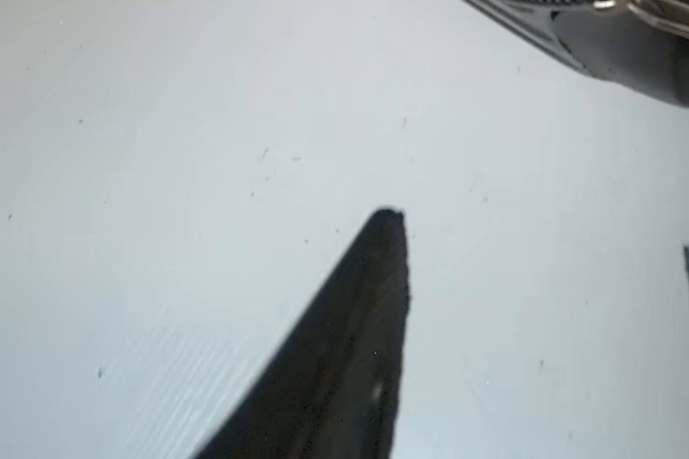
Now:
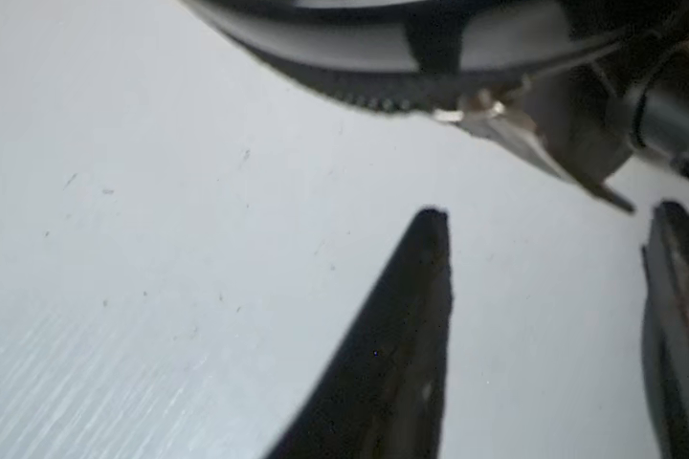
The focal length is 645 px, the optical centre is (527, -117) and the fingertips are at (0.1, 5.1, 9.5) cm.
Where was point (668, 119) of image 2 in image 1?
out of view
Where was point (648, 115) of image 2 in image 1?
out of view
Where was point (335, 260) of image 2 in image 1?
[486, 194]
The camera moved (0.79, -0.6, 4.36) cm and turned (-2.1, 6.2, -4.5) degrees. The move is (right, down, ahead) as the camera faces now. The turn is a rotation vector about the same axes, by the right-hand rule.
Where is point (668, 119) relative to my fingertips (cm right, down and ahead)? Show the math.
Match in image 1: out of view, so can't triangulate
Depth ≈ 13.2 cm
Right of the camera ≈ 2.9 cm
Down from the camera ≈ 4.5 cm
From the fingertips = (right, down, depth) − fingertips = (2.9, 4.5, 13.2) − (0.1, 5.1, 9.5) = (2.8, -0.6, 3.7) cm
Between the fingers? no
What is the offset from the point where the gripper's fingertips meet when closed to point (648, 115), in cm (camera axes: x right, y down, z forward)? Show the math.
Match in image 1: out of view, so can't triangulate
Depth ≈ 13.5 cm
Right of the camera ≈ 2.5 cm
Down from the camera ≈ 4.5 cm
From the fingertips = (right, down, depth) − fingertips = (2.5, 4.5, 13.5) − (0.1, 5.1, 9.5) = (2.4, -0.6, 4.0) cm
Between the fingers? no
